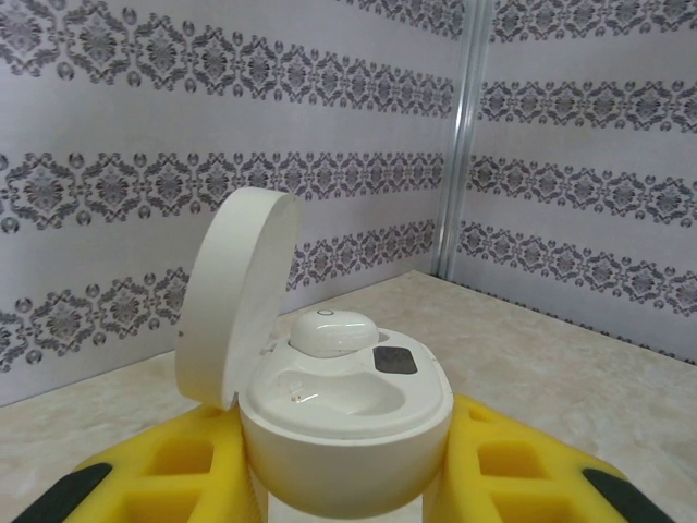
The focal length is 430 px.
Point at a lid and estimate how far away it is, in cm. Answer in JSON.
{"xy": [235, 289], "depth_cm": 6.1}
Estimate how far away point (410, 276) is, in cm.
85.1
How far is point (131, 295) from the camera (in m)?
0.476
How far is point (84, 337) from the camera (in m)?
0.450
